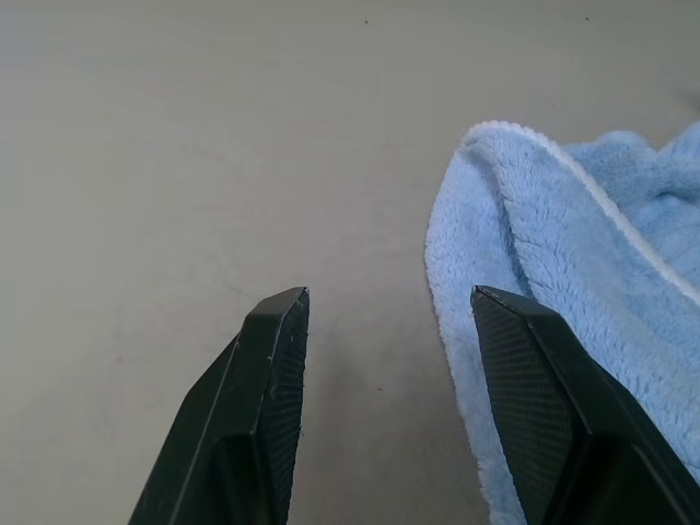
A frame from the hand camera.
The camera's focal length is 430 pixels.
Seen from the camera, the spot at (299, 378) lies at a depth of 9 cm.
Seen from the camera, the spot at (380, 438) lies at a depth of 12 cm.
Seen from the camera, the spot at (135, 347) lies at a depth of 13 cm.
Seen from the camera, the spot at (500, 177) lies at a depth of 15 cm.
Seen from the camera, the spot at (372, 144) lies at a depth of 20 cm.
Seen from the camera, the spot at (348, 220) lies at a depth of 17 cm.
